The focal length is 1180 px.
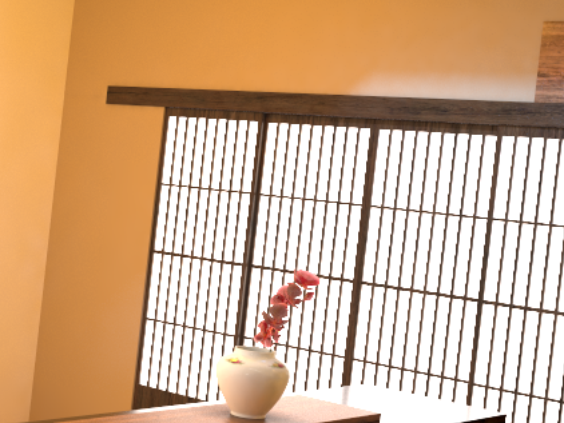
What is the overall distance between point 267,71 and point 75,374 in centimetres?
213

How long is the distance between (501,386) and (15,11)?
339 cm

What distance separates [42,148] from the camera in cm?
692

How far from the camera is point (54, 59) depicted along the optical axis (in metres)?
6.94

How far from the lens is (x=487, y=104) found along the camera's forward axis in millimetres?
5499

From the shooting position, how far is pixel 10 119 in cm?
670

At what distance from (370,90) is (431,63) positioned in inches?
13.3

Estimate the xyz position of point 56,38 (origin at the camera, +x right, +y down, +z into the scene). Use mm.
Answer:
(-1334, -1030, 6939)

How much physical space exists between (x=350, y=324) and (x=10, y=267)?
2137mm

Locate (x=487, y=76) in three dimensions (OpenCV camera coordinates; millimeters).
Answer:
(934, -618, 5517)

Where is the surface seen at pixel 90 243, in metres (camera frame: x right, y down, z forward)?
(-1.12, 0.19, 6.85)

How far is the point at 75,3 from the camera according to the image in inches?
277

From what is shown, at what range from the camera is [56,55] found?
695 cm

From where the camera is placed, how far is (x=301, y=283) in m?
3.13

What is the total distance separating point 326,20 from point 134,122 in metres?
1.35

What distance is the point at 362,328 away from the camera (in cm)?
807

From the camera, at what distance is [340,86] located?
19.5 feet
